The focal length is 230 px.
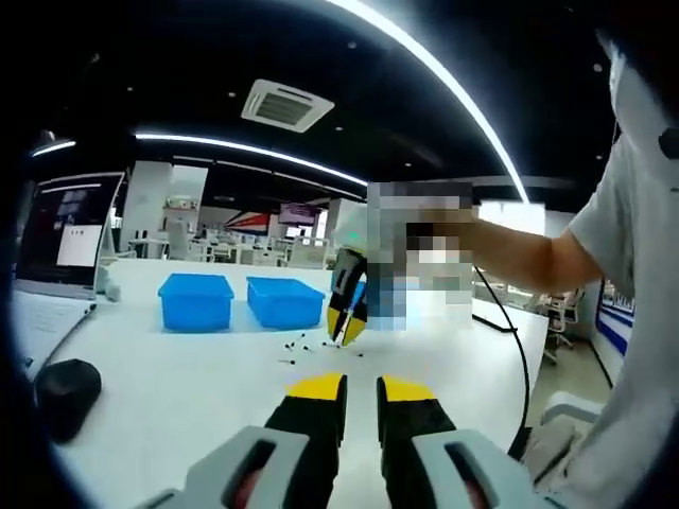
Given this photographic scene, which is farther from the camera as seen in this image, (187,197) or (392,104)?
(187,197)

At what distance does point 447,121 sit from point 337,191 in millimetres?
3349

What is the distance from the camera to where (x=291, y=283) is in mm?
510

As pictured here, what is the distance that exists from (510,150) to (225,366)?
12.149ft

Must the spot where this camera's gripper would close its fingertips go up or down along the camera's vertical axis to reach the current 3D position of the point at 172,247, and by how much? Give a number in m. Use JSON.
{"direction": "up", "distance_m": 0.337}

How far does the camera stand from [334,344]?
1.057 feet

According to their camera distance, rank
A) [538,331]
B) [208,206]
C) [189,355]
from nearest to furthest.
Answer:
[189,355] < [538,331] < [208,206]

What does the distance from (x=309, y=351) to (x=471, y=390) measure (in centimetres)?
21.5

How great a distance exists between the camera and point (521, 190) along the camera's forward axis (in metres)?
3.07

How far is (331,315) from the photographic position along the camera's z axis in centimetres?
30.5

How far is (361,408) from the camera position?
18.0 cm

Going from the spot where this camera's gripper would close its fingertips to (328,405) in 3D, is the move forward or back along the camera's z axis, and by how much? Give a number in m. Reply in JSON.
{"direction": "back", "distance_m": 0.046}

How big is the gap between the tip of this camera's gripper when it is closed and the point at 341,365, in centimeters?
14.8

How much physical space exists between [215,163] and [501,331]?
551.9 centimetres

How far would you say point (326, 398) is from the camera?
84 millimetres

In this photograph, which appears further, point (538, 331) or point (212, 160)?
point (212, 160)

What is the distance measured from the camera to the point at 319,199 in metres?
5.35

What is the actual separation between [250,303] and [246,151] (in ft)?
14.62

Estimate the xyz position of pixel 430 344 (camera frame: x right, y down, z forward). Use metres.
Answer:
(0.132, 0.121, 0.368)

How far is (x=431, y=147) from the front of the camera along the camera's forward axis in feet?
9.56

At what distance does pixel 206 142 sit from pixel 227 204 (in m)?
1.94

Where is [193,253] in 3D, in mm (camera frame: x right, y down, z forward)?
(-2195, -294, 2434)

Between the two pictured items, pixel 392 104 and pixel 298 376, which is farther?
pixel 392 104

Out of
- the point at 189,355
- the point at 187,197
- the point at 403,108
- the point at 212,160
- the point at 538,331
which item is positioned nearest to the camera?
the point at 189,355

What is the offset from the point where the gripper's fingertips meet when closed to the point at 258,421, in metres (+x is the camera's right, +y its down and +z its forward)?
(-0.074, 0.064, 0.012)

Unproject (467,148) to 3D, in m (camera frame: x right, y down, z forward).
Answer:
(1.681, -1.910, 2.666)

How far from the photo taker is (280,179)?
4.86 metres
